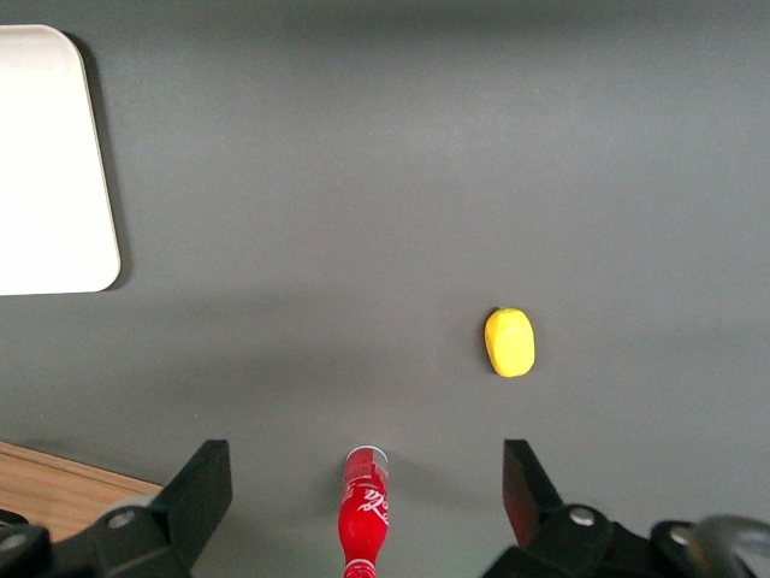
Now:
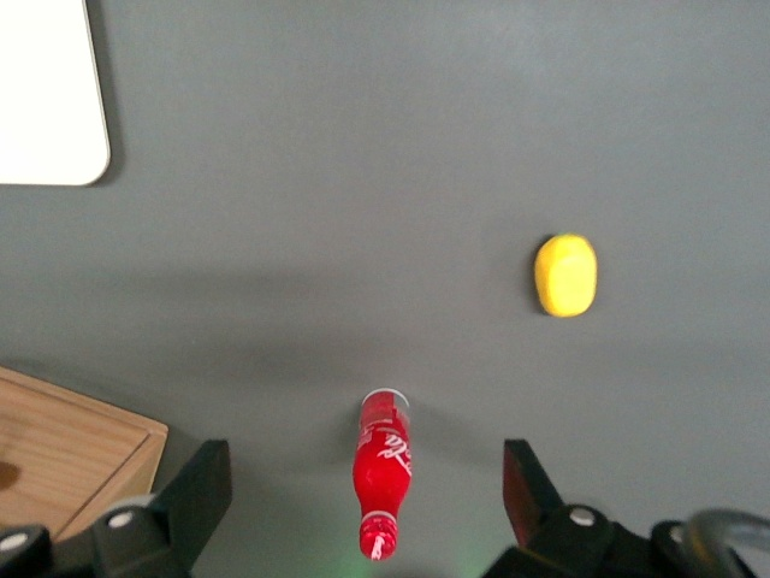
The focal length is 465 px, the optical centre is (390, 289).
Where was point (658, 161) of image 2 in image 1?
[579, 244]
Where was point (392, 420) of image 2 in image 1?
[371, 476]
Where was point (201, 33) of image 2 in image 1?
[194, 165]
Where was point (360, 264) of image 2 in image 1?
[336, 342]
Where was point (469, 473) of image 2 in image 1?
[445, 516]
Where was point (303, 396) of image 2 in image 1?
[294, 457]
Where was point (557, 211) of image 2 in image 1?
[499, 288]
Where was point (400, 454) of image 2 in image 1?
[377, 507]
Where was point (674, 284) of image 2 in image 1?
[604, 342]
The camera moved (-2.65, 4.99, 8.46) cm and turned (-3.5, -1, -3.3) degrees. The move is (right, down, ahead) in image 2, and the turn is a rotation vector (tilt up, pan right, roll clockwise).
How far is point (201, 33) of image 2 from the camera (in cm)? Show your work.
Same point in image 1: (194, 165)
Lens distortion: small
Corrected for the turn = (194, 165) rotated by (3.5, 1, 3.3) degrees = (208, 124)
Shift in y = 124 - 33 = 91 px
Pixels from centre = 124 - 289 = -165 px
Depth = (focal length · move down - pixels from centre · move ahead) / shift = (465 · 4.99 - (-165) · 8.46) / 91 = (2320.35 - (-1395.9)) / 91 = 3716.25 / 91 = 40.8 cm
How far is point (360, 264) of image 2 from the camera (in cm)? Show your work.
Same point in image 1: (336, 342)
Lens distortion: small
Corrected for the turn = (336, 342) rotated by (3.5, 1, 3.3) degrees = (342, 310)
Shift in y = 310 - 264 = 46 px
Pixels from centre = 310 - 289 = 21 px
Depth = (focal length · move down - pixels from centre · move ahead) / shift = (465 · 4.99 - 21 · 8.46) / 46 = (2320.35 - 177.66) / 46 = 2142.69 / 46 = 46.6 cm
